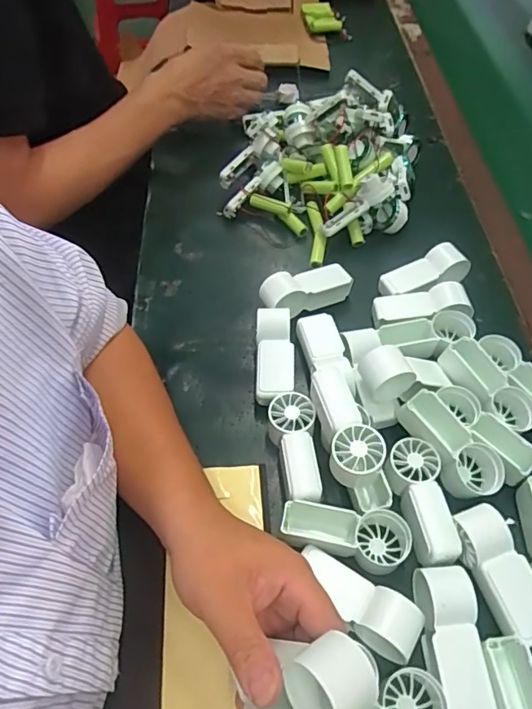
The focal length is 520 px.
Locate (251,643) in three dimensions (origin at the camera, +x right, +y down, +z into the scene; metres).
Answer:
(-0.008, 0.151, 0.273)

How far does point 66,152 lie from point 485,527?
1.774 ft

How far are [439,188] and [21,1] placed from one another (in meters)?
0.489

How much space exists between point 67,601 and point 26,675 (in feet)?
0.135

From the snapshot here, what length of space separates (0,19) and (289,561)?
519 mm

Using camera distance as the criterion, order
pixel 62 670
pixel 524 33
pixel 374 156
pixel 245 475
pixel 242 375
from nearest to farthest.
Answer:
pixel 62 670 → pixel 245 475 → pixel 242 375 → pixel 374 156 → pixel 524 33

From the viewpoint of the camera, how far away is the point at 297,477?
401mm

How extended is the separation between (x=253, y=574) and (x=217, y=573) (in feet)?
0.069

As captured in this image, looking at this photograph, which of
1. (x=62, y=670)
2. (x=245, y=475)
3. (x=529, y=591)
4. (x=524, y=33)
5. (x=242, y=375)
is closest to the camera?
(x=62, y=670)

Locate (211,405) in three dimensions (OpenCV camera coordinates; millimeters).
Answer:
(-49, 46, 473)

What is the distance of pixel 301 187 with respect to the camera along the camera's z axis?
61.1cm

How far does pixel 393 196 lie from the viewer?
1.908 ft

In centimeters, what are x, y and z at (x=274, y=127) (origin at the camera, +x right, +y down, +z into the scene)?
(1.2, -29.0, 66.4)

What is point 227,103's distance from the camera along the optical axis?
0.667 meters

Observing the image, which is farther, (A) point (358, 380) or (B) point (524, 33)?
(B) point (524, 33)

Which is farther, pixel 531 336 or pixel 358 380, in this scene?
pixel 531 336

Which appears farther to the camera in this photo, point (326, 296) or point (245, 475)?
point (326, 296)

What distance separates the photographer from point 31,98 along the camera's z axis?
0.531m

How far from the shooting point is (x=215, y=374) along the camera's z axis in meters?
0.493

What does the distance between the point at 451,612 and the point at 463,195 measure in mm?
504

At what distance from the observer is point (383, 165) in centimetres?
59.5

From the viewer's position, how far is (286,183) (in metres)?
0.628

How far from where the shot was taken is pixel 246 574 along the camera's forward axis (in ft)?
0.995
